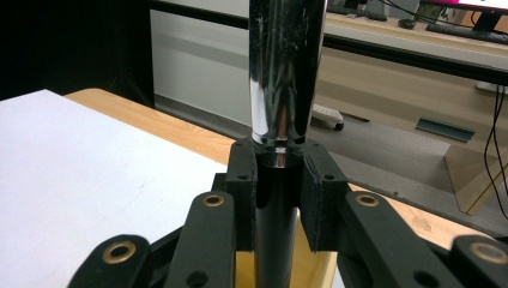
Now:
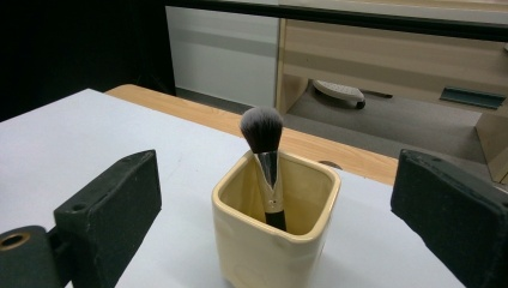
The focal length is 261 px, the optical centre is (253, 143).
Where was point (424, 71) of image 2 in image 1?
[403, 100]
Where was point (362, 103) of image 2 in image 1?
[341, 125]
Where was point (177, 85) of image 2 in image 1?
[156, 92]
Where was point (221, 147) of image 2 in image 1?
[192, 171]
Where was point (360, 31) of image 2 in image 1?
[344, 56]
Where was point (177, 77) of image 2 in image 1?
[157, 83]
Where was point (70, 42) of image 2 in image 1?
[37, 35]
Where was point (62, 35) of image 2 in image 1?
[29, 26]
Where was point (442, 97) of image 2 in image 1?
[418, 127]
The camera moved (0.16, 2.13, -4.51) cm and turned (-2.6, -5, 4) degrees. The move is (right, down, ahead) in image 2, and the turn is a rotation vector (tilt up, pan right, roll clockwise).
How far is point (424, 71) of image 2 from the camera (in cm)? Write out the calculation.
In image 1: (403, 100)
Lens distortion: small
Without the rotation = (403, 100) rotated by (2.6, 5, -4) degrees = (433, 73)
Disparity in x = 433 − 424 = 9 px, too small to triangulate
Depth ≈ 115.3 cm
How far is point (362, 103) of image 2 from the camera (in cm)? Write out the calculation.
In image 1: (341, 125)
Lens distortion: small
Without the rotation = (341, 125) rotated by (2.6, 5, -4) degrees = (366, 105)
Disparity in x = 366 − 362 = 4 px, too small to triangulate
Depth ≈ 182.6 cm
